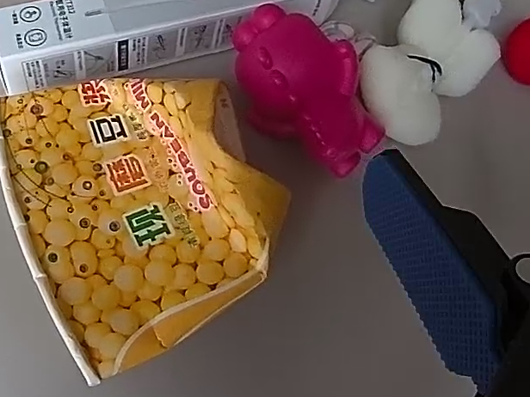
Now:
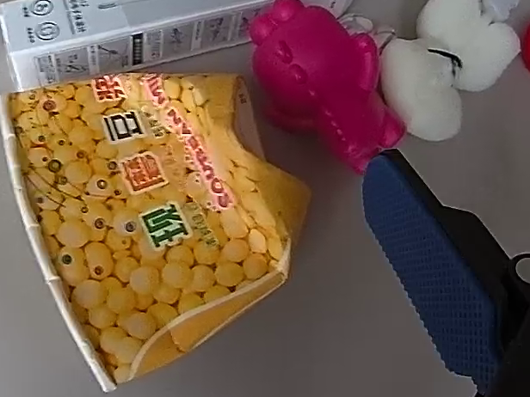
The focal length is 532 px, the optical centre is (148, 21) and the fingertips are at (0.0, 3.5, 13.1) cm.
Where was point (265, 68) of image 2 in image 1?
[246, 73]
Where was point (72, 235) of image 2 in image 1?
[58, 234]
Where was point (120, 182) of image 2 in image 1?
[105, 183]
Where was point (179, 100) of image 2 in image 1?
[162, 104]
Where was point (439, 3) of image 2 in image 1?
[420, 10]
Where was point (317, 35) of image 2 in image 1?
[299, 42]
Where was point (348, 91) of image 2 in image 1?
[327, 96]
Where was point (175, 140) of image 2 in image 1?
[158, 143]
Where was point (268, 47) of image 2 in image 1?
[250, 53]
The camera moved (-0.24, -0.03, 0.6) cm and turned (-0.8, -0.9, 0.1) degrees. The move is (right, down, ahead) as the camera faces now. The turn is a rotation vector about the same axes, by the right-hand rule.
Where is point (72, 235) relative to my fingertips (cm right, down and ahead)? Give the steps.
Same point in image 1: (58, 234)
Lens distortion: too large to triangulate
Depth by eye ≈ 14.0 cm
Right of the camera ≈ -2.1 cm
Down from the camera ≈ 6.0 cm
From the fingertips = (right, down, depth) − fingertips = (-2.1, 6.0, 14.0) − (0.0, 3.5, 13.1) = (-2.1, 2.5, 0.9) cm
Would the fingertips close on that exact spot? no
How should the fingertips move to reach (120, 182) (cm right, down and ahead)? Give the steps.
Same point in image 1: (105, 183)
Lens distortion: small
Corrected for the turn = (105, 183) rotated by (0.8, 0.9, -0.1) degrees = (114, 175)
Parallax in y = 175 − 182 = -7 px, too small to triangulate
Depth by eye ≈ 15.0 cm
Right of the camera ≈ -0.8 cm
Down from the camera ≈ 4.7 cm
From the fingertips = (right, down, depth) − fingertips = (-0.8, 4.7, 15.0) − (0.0, 3.5, 13.1) = (-0.8, 1.2, 1.9) cm
Would the fingertips close on that exact spot? no
